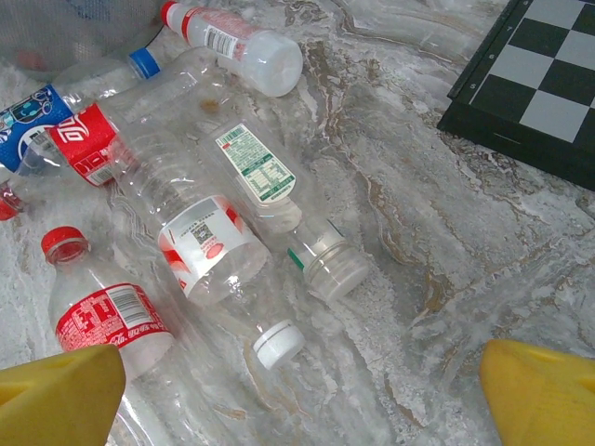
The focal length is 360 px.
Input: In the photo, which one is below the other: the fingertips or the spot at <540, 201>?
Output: the fingertips
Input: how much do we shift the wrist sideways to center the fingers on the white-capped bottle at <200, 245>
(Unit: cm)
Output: left by 6.7 centimeters
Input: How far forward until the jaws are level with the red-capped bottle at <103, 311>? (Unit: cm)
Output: around 11.9 centimeters
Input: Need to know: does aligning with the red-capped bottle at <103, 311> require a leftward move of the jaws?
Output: yes
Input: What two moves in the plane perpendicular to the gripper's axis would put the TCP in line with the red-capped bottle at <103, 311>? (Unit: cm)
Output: left by 12.8 centimeters, then down by 8.0 centimeters
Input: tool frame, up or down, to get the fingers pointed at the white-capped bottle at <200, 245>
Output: down
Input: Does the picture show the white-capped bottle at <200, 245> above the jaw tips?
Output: yes
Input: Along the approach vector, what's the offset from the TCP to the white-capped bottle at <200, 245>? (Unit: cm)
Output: around 14.6 centimeters
